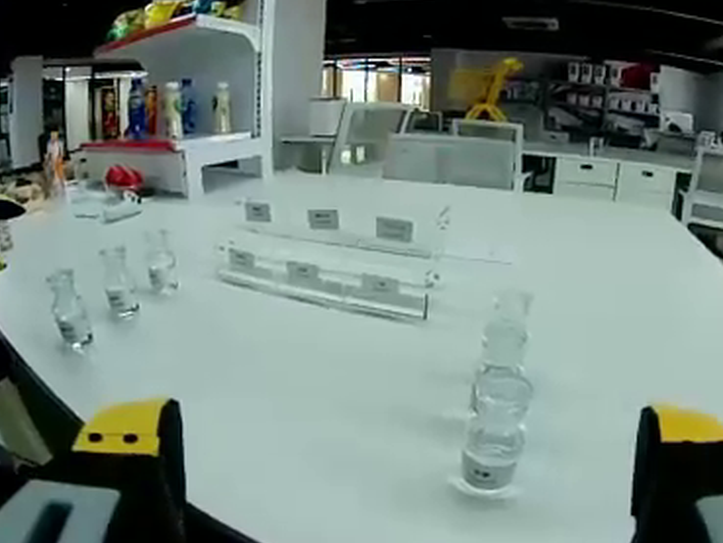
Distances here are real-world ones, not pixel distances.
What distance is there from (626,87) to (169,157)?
5594 millimetres

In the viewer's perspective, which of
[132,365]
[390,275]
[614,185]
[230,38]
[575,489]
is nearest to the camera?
[575,489]

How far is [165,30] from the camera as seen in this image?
3.332ft

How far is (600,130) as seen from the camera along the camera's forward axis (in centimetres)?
464.9

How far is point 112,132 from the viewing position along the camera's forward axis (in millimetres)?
1352

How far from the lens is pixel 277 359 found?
0.44 metres

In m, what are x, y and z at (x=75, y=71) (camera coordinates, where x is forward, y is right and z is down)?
(5.908, -5.720, -3.524)

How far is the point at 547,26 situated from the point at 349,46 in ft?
9.31

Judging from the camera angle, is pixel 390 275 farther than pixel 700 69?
No

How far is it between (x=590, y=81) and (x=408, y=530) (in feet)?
19.27

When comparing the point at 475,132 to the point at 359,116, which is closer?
the point at 359,116

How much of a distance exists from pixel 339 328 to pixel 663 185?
2430mm

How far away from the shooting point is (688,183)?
2.06 meters

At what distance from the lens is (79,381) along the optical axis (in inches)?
14.41

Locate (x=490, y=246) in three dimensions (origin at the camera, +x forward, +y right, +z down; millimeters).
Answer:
(766, 247, -46)

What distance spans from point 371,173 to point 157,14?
3.909ft

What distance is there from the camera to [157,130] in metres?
1.18

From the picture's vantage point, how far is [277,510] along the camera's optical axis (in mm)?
259

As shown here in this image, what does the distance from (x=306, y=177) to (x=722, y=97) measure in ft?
19.30

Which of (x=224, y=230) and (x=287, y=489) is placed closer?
(x=287, y=489)

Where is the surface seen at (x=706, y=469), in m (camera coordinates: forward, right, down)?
(0.060, 0.073, 0.048)

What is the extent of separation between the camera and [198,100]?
1365 mm

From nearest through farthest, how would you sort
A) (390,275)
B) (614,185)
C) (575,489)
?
1. (575,489)
2. (390,275)
3. (614,185)
